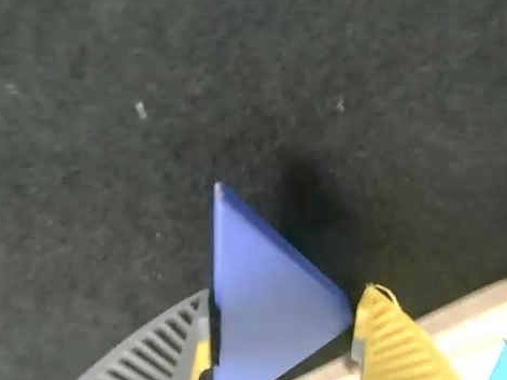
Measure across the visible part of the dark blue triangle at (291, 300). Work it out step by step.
True size ~ 3.7 cm
Edge pixels: (211, 300), (348, 300)
Apparent size = 348 - 211 = 137 px
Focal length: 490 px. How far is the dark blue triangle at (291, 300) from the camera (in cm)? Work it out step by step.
Depth = focal length * true size / apparent size = 490 * 3.7 / 137 = 13.2 cm
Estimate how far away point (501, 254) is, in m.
0.123
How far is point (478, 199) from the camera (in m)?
0.115
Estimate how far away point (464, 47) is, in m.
0.097
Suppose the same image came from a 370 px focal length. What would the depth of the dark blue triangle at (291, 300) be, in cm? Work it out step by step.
Depth = focal length * true size / apparent size = 370 * 3.7 / 137 = 10.0 cm
